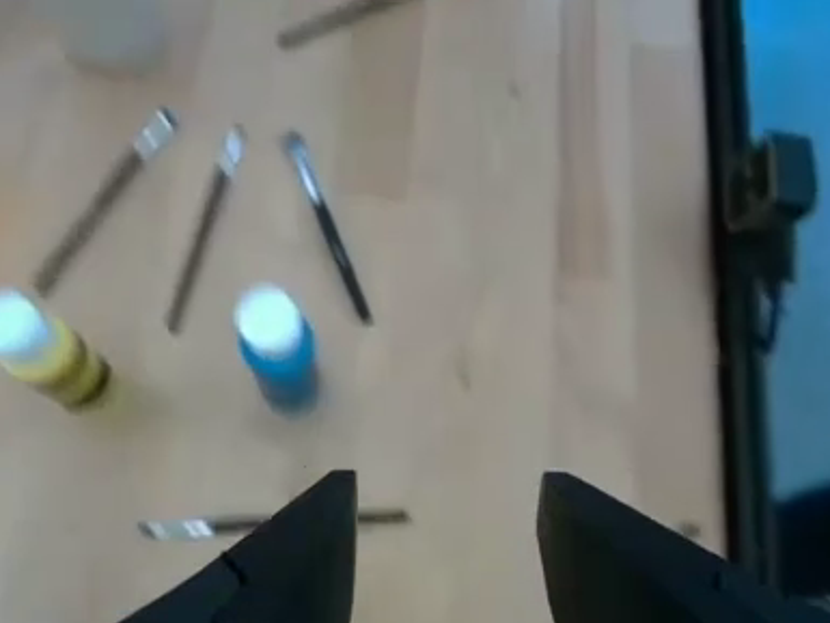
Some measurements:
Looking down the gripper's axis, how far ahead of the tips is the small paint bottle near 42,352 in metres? 0.194 meters
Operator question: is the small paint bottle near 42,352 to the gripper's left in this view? yes
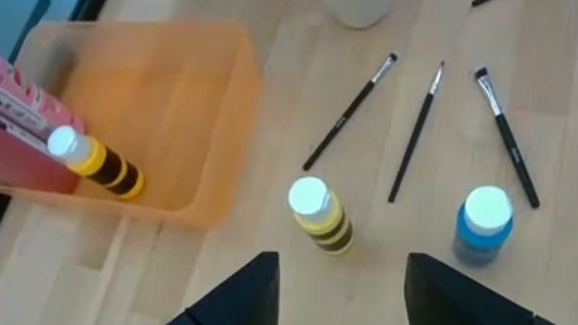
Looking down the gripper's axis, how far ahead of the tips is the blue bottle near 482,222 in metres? 0.166 meters
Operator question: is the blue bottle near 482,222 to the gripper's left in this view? no
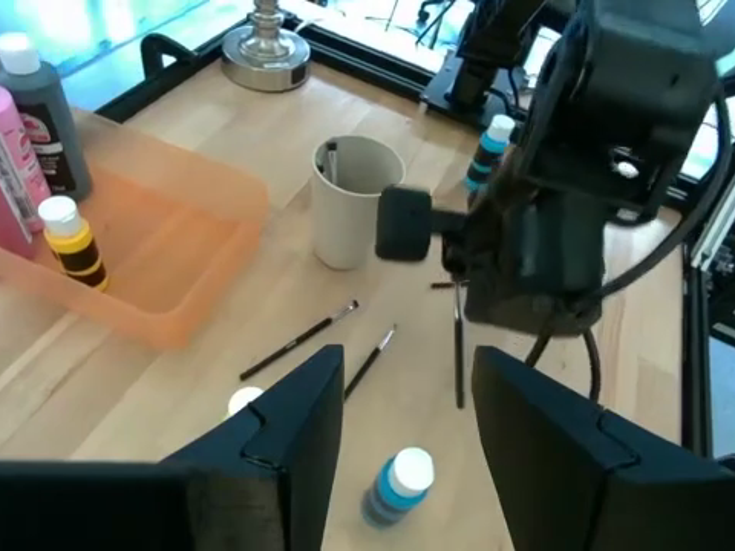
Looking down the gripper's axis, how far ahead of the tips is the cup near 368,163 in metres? 0.401 meters
